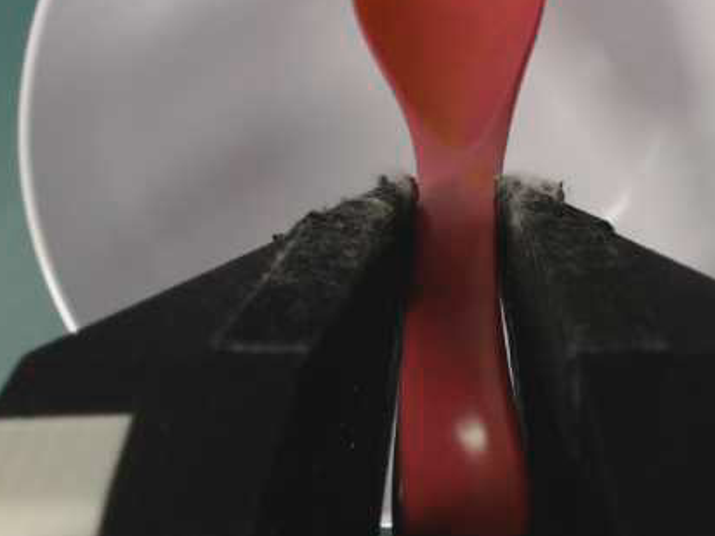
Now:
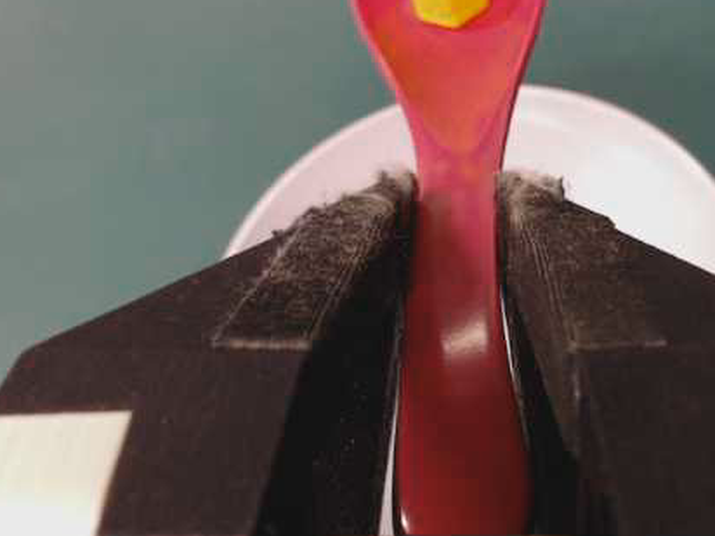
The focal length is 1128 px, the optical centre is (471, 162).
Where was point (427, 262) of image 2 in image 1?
moved
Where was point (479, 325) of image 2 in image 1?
moved
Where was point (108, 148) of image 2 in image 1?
out of view
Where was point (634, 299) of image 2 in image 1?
on the gripper
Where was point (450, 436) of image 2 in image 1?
moved
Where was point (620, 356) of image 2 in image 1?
on the gripper
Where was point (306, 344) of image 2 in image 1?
on the gripper
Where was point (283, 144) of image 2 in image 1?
out of view
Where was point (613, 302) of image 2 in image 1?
on the gripper
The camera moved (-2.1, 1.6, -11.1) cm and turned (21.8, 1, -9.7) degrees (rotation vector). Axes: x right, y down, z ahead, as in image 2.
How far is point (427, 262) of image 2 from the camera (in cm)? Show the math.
Match in image 1: it moved, so can't triangulate
Depth by eye ~ 13.9 cm
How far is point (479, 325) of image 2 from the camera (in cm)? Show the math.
Match in image 1: it moved, so can't triangulate
Depth by eye ~ 13.1 cm
